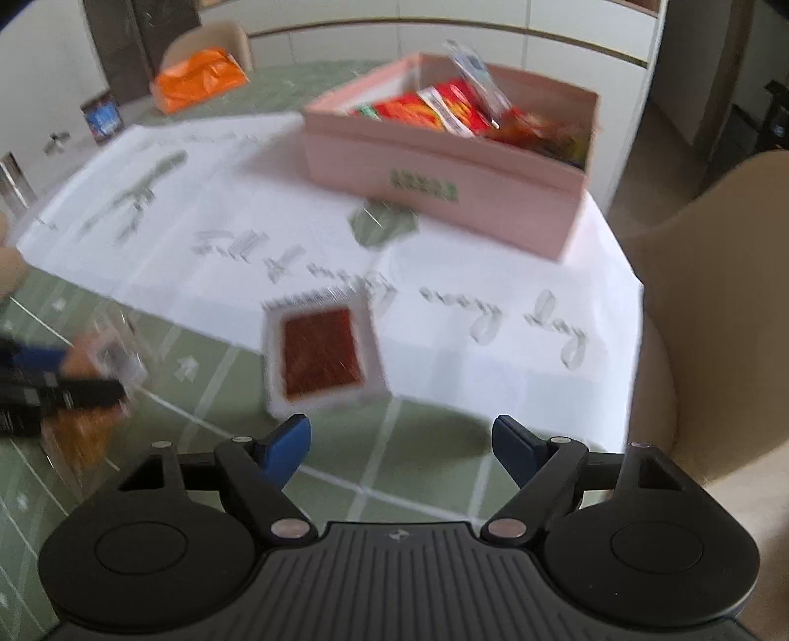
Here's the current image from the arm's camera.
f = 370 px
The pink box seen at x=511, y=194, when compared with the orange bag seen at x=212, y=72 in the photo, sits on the right.
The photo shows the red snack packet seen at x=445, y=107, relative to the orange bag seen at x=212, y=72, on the right.
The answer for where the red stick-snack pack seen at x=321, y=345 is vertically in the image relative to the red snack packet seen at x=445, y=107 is down.
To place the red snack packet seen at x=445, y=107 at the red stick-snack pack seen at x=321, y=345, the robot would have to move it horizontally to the left in the image.
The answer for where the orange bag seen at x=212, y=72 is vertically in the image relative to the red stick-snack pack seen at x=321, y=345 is up.
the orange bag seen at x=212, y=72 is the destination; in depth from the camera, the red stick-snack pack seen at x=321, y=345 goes farther
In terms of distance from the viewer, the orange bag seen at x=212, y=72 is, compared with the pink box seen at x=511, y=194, farther.
